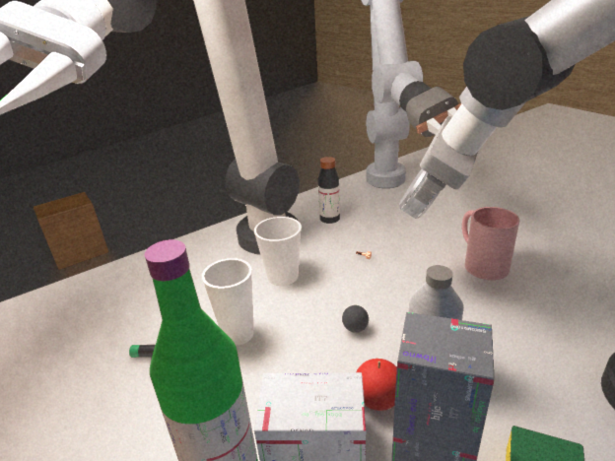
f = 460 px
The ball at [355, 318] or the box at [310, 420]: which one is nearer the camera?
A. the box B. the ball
A. the box
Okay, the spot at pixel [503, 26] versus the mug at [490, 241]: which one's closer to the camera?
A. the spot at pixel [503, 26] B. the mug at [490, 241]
A. the spot at pixel [503, 26]
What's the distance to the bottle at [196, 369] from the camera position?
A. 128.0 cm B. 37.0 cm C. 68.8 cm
B. 37.0 cm
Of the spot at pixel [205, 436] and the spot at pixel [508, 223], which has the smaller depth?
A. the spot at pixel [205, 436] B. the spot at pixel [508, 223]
A. the spot at pixel [205, 436]
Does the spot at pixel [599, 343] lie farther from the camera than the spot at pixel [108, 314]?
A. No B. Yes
A. No
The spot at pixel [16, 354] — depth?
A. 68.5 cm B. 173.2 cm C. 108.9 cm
A. 68.5 cm
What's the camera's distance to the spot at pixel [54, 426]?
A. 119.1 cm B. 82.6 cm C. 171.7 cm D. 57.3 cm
D. 57.3 cm
